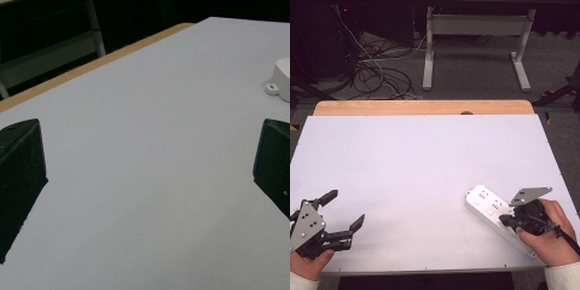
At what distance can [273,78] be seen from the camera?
358mm

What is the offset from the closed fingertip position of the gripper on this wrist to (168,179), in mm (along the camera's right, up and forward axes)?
(18, -27, 142)

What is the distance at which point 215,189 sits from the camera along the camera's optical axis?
23.7 centimetres

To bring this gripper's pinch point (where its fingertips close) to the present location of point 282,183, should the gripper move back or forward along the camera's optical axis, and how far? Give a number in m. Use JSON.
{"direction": "back", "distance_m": 0.020}

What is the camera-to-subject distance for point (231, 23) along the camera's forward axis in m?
0.648

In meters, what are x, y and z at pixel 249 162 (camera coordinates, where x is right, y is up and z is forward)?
(0.100, -0.017, 0.258)

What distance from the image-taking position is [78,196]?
0.826ft

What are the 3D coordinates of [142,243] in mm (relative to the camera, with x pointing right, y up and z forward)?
(-3, -76, 203)

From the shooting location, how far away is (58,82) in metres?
0.512

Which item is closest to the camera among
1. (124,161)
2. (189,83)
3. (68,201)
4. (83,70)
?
(68,201)

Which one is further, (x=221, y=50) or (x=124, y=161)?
(x=221, y=50)

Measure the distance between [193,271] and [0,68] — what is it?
1734mm

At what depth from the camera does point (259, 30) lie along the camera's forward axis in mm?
571

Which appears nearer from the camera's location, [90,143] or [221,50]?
[90,143]

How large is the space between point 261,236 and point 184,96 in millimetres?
236

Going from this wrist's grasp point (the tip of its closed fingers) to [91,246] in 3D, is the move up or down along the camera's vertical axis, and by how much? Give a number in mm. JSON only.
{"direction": "down", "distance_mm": 75}

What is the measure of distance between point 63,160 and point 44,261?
12.6 centimetres

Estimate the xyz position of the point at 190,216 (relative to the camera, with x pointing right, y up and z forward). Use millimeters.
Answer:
(37, -59, 217)

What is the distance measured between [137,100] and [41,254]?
25.4 cm

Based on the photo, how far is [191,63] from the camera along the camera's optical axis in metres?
0.477

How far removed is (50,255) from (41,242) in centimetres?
1.7

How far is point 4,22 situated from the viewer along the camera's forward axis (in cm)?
168.9

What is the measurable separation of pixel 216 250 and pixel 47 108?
0.340 m

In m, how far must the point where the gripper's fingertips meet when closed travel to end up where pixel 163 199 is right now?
0.129

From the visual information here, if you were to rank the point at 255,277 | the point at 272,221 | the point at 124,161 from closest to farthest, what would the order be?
the point at 255,277 → the point at 272,221 → the point at 124,161

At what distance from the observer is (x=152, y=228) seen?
0.696 ft

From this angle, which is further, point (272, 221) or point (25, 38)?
point (25, 38)
